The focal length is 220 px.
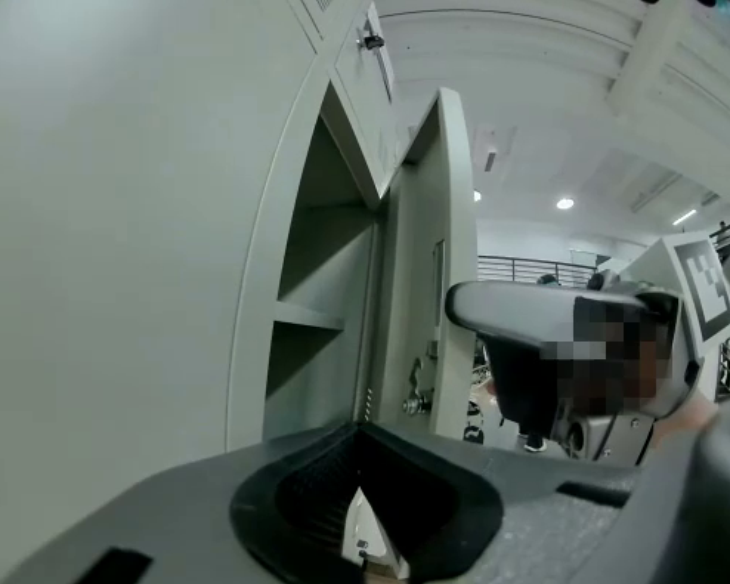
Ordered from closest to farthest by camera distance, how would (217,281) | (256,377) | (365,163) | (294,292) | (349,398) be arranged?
(217,281)
(256,377)
(365,163)
(349,398)
(294,292)

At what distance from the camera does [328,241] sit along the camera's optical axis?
17.36 inches

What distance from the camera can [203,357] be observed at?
7.9 cm

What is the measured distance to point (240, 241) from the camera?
9.9 centimetres

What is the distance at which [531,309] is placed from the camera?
0.09 m

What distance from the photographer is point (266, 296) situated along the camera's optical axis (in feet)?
0.39

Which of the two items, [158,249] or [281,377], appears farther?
[281,377]

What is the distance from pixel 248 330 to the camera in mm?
106

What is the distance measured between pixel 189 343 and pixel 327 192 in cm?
37.9

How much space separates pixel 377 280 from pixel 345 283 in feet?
0.20

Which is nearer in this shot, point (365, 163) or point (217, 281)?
point (217, 281)

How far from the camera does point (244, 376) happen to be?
102 mm

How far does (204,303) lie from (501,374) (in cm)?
16.8

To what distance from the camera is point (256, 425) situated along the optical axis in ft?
0.35

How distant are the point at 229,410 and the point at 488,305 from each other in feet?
0.46

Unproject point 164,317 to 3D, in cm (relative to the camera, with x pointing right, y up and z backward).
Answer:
(-7.2, -0.8, -6.3)

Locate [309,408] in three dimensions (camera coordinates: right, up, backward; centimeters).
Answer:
(-10.3, -21.9, -37.7)

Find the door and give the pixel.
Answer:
[438,280]
